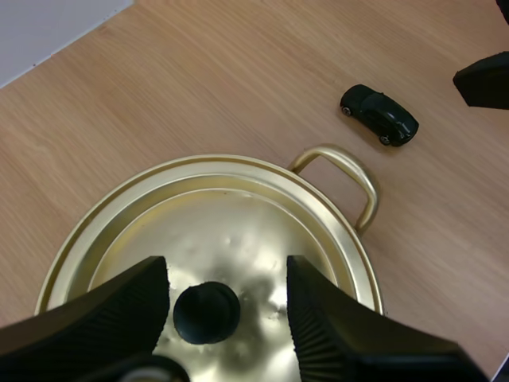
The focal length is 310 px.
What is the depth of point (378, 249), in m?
0.237
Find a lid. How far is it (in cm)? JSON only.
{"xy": [225, 218], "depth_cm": 17.4}
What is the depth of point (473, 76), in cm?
14.5
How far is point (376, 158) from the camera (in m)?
0.262
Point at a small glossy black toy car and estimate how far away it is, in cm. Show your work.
Pixel: (394, 126)
Edges: (347, 90), (410, 139)
Span in pixels = sqrt((410 - 347)**2 + (139 - 90)**2) = 80 px
True span ~ 6.6 cm
Distance = focal length * true span / span in pixels = 310 * 6.6 / 80 = 25.6 cm
